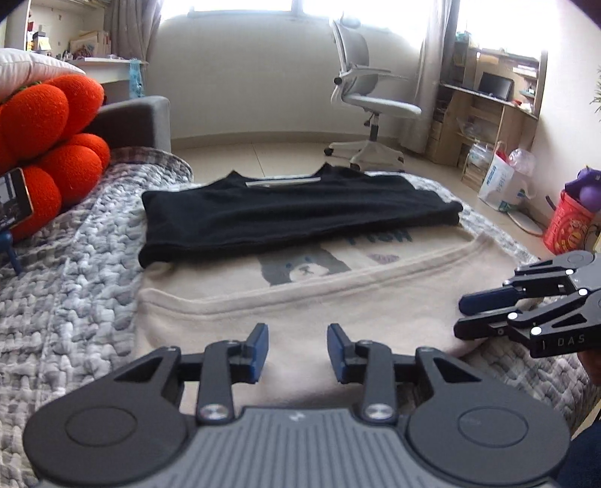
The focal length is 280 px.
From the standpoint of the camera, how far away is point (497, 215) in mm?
1428

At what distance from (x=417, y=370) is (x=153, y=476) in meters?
0.085

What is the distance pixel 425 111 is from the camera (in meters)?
1.862

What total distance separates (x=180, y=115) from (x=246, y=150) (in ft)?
1.939

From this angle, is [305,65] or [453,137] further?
[453,137]

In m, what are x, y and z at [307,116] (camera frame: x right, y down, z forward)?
(0.084, -1.164, 1.989)

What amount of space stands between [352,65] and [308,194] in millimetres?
1505

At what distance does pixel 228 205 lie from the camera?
1.034 ft

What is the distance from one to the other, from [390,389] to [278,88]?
7.219 feet

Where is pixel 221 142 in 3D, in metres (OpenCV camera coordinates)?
(-0.565, -0.926, 1.941)

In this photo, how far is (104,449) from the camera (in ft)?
0.123

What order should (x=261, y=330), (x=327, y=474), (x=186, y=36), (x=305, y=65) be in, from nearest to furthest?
(x=327, y=474)
(x=261, y=330)
(x=186, y=36)
(x=305, y=65)

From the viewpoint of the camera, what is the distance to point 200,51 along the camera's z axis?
1.474m

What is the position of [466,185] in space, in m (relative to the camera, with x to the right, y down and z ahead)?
(1.265, -0.586, 1.753)

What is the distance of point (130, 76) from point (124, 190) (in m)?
1.364

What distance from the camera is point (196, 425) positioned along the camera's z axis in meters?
0.054

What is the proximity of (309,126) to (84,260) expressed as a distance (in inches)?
84.40

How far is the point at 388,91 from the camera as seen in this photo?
1.888 m

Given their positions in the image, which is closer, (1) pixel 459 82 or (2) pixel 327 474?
(2) pixel 327 474

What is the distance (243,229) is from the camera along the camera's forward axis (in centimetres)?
27.3

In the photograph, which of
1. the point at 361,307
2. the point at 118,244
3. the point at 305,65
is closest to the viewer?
the point at 361,307

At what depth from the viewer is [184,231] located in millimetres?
245

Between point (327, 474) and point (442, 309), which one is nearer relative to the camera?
point (327, 474)
